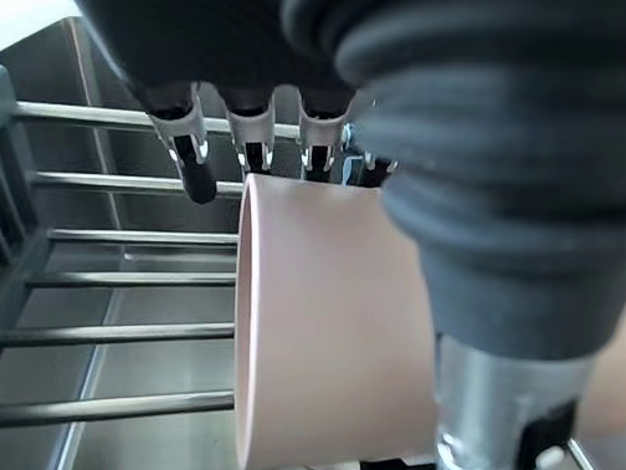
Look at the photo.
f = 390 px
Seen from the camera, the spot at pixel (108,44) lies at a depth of 7.8 cm.
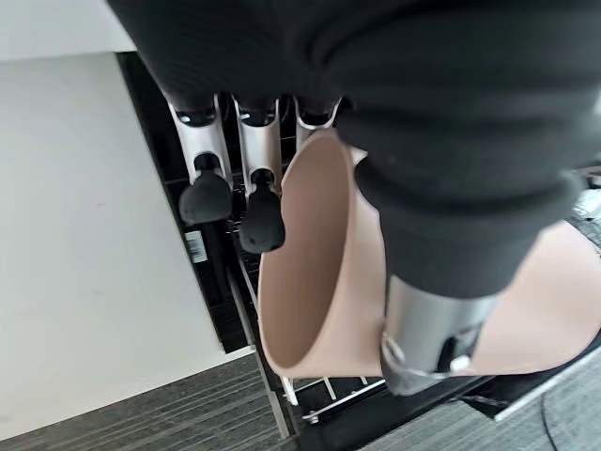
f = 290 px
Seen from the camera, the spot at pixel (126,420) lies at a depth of 67.0 cm.
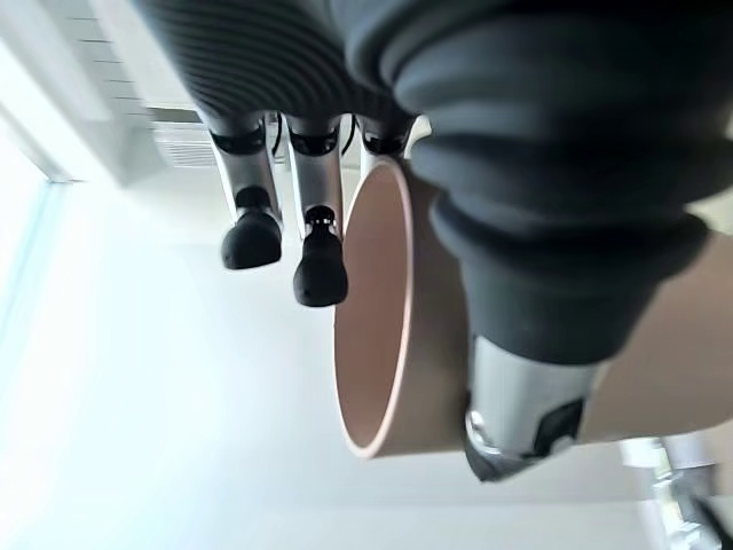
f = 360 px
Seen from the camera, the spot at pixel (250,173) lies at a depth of 12.4 cm.
